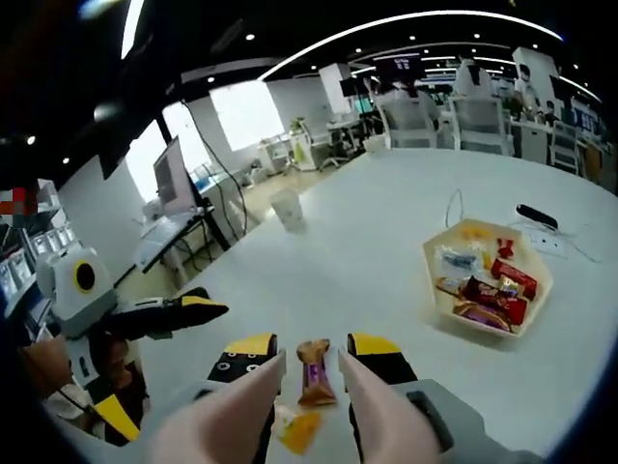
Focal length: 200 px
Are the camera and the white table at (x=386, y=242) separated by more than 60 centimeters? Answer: nope
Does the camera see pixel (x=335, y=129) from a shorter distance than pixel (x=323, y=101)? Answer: yep
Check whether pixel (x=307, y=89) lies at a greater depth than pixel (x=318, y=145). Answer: yep
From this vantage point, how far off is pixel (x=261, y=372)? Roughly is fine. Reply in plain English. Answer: Pixel (x=261, y=372) appears at a camera distance of 6 centimeters.
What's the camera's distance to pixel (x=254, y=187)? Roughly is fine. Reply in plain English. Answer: The image puts pixel (x=254, y=187) at a depth of 417 centimeters.
